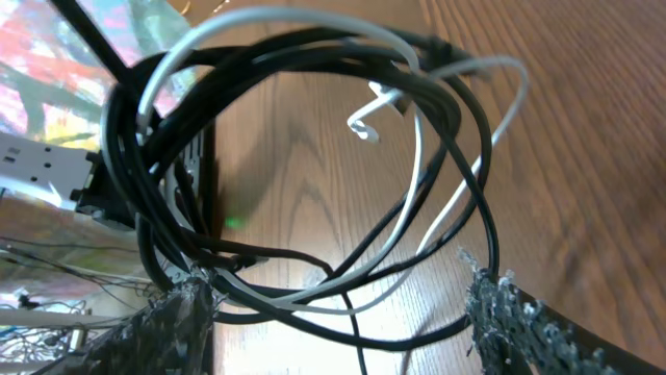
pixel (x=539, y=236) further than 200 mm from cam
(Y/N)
Y
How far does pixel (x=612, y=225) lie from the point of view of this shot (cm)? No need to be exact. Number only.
25
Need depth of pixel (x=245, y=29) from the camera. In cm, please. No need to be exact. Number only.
68
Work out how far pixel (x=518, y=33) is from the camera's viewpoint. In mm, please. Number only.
345
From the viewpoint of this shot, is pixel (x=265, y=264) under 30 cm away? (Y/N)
N
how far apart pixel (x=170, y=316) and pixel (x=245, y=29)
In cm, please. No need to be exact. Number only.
71
